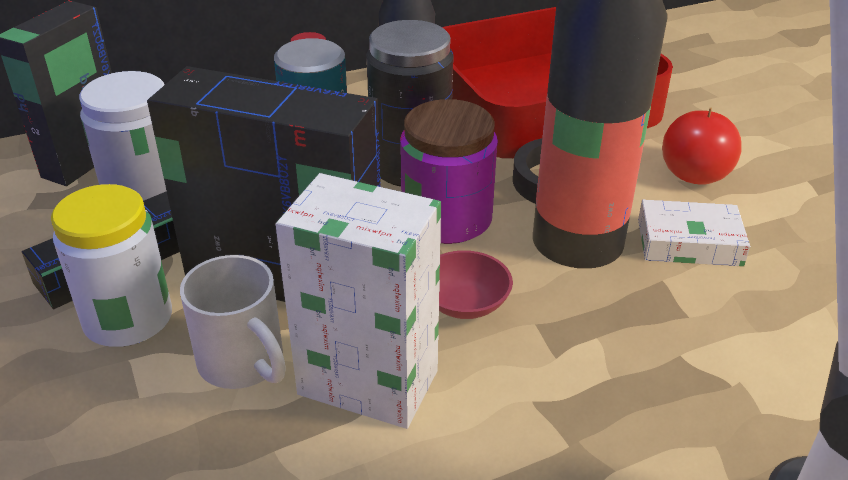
Can you tell if the box at (x=253, y=157) is closer to the camera than the point at (x=842, y=100)? Answer: No.
I'd like the distance from the camera to the jar at (x=112, y=264). (Unit: metres) Just the number. Answer: 0.665
Say the depth of the mug at (x=238, y=332). (Unit: metres) Just the number. Answer: 0.652
Please estimate how far the box at (x=253, y=157) lies from the jar at (x=112, y=264). (Unit: metres) Just the number. Answer: 0.135
Looking from the camera, how much further away is the point at (x=499, y=427) than the point at (x=373, y=234) (metres)? Just the number. Answer: 0.091
What margin of depth does the point at (x=539, y=74) have over the point at (x=308, y=166) (metres)? Just the number. Answer: 0.434
I need the actual distance from the mug at (x=238, y=332) to the point at (x=614, y=99), not the on-screen one. (Unit: metres) Just the number. Answer: 0.346
Distance of the point at (x=308, y=166) relative to the point at (x=539, y=74) (metres)? Just the number. Answer: 0.516
